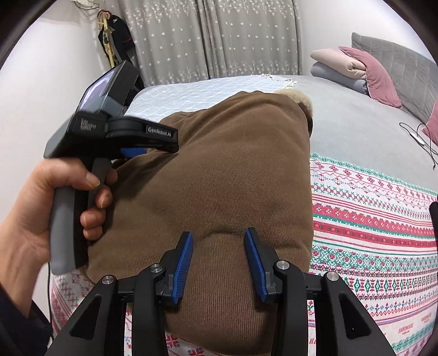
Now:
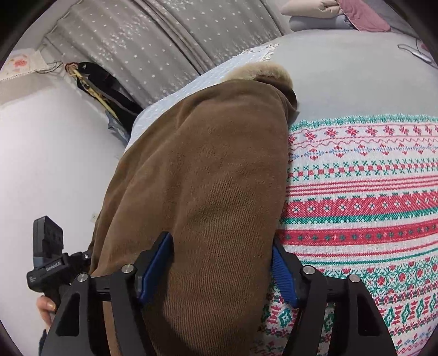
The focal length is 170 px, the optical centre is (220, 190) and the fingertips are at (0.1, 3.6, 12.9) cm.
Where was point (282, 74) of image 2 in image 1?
[311, 108]
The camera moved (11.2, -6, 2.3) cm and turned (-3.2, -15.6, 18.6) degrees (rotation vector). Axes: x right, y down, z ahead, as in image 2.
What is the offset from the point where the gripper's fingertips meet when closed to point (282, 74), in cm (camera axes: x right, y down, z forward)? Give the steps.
Match in image 1: (311, 108)
Lens distortion: too large to triangulate
Depth by eye ≈ 21.5 cm
Right of the camera ≈ 10.1 cm
Down from the camera ≈ -19.1 cm
Offset = (right, down, depth) - fingertips = (10.1, -19.1, 21.5) - (0.1, 3.6, 12.9) = (10.0, -22.7, 8.6) cm
If I closed now, would that point be between the fingertips? no
